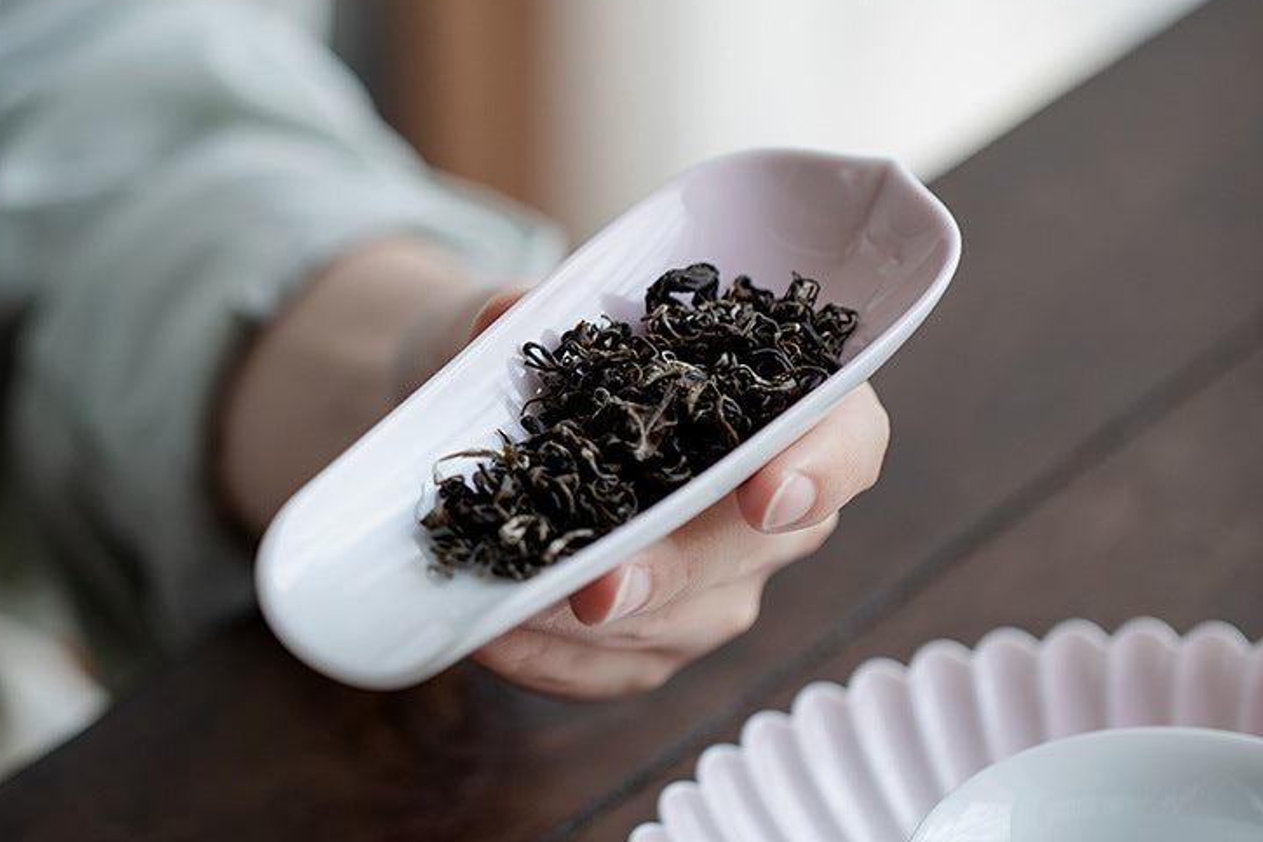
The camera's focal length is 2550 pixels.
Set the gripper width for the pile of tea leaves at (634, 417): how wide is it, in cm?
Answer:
about 3.2 cm
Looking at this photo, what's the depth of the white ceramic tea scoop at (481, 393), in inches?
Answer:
about 17.7 in
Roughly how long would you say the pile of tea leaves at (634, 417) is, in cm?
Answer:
about 8.0 cm
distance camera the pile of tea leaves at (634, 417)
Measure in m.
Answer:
about 0.432 m
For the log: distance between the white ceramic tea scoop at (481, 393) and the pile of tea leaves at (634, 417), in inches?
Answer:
about 1.2 in
